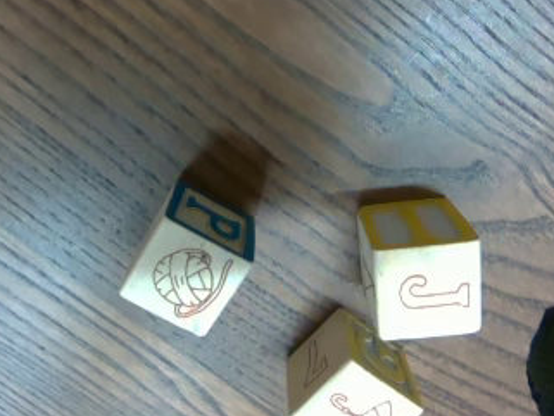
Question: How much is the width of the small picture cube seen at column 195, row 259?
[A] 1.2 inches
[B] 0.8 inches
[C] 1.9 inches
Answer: [A]

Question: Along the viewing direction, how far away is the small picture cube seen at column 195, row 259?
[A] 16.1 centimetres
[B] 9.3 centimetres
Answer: [A]

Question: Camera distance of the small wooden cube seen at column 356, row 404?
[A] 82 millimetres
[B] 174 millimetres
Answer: [B]

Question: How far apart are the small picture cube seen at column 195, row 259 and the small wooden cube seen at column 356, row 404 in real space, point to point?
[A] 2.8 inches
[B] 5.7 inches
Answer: [A]

